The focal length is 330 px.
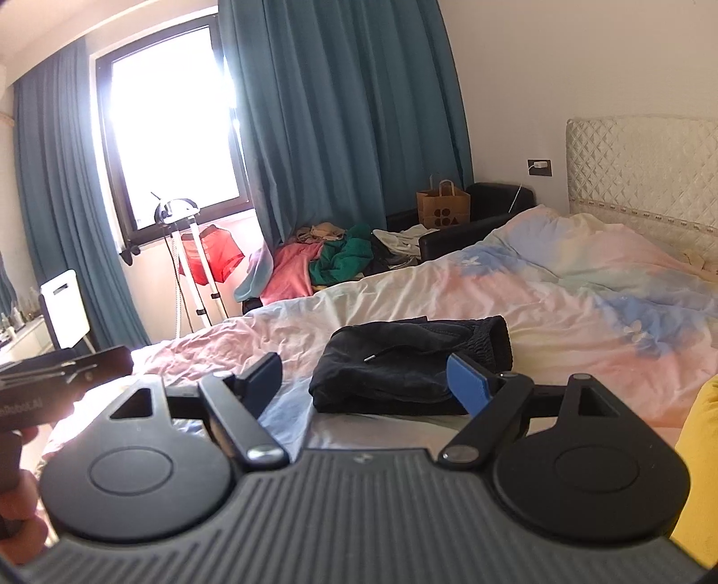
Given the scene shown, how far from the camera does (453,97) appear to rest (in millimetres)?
1965

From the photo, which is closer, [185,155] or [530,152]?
[530,152]

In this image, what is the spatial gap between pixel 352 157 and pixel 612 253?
1588mm

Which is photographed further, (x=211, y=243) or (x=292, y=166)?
(x=292, y=166)

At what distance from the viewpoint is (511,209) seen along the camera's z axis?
163.9cm

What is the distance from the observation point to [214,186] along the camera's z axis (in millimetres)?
1969

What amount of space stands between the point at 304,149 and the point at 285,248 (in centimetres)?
60.5

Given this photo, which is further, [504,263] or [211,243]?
[211,243]

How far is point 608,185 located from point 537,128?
59.1cm

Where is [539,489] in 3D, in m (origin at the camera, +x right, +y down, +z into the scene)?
(0.030, 0.036, 0.044)

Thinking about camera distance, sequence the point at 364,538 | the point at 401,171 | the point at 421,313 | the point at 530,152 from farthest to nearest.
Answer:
1. the point at 401,171
2. the point at 530,152
3. the point at 421,313
4. the point at 364,538

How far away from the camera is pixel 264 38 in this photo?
1.550m

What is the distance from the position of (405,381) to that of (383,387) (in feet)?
0.123

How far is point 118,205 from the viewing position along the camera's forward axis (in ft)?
5.756

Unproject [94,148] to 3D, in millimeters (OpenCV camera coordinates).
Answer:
(-1727, -829, 1472)

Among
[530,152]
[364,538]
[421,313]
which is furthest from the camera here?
[530,152]

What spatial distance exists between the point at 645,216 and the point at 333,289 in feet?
3.797

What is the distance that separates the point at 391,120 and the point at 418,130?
19.1 centimetres

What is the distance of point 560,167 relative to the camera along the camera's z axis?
1384 mm

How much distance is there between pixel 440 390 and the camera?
0.499m

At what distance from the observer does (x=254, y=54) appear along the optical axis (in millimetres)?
1560

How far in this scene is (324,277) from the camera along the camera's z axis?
1594 millimetres

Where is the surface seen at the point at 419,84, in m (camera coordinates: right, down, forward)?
(0.348, -1.276, 1.905)
